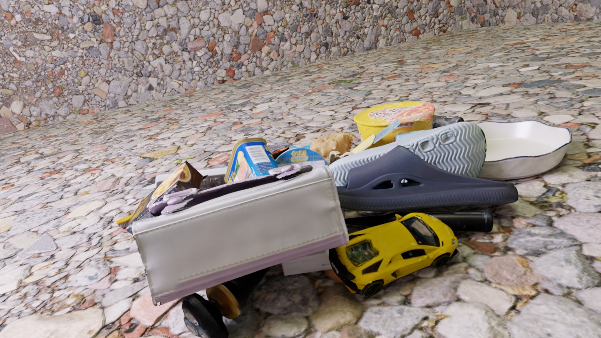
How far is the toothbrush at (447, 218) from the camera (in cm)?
54.2
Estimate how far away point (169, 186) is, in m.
0.69
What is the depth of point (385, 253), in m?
0.46
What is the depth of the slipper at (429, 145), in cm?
65.5
